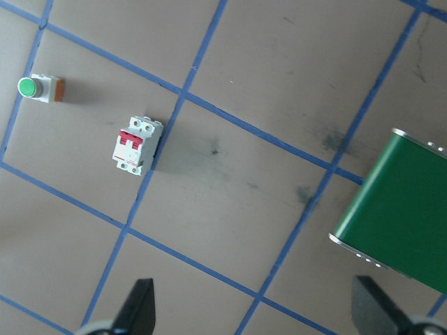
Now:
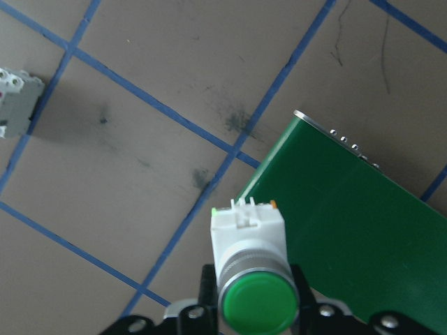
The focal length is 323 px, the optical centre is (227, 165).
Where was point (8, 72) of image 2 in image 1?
[141, 121]
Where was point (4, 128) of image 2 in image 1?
[140, 167]
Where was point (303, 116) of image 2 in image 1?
[403, 133]
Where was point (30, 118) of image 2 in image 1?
[154, 156]
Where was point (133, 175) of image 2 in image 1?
[243, 196]
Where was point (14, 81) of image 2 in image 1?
[146, 127]
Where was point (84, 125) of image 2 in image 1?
[198, 158]
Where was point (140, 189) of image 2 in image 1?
[250, 208]
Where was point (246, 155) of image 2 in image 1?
[344, 170]
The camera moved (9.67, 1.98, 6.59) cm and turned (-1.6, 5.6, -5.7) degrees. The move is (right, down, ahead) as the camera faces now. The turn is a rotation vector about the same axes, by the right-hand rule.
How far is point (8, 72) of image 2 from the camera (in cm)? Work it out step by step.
Same point in image 1: (141, 121)
Lens distortion: small
Without the rotation = (141, 121) rotated by (1.6, -5.6, 5.7) degrees = (111, 100)
Parallax in x = 111 - 8 = 103 px
Pixels from centre = 111 - 227 = -116 px
Depth = (focal length * move right - pixels from centre * move ahead) / parallax = (323 * 9.67 - (-116) * 6.59) / 103 = (3123.41 - (-764.44)) / 103 = 3887.85 / 103 = 37.7 cm
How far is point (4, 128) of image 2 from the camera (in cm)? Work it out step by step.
Same point in image 1: (140, 167)
Lens distortion: small
Without the rotation = (140, 167) rotated by (1.6, -5.6, 5.7) degrees = (106, 147)
Parallax in x = 106 - 4 = 102 px
Pixels from centre = 106 - 227 = -121 px
Depth = (focal length * move right - pixels from centre * move ahead) / parallax = (323 * 9.67 - (-121) * 6.59) / 102 = (3123.41 - (-797.39)) / 102 = 3920.8 / 102 = 38.4 cm
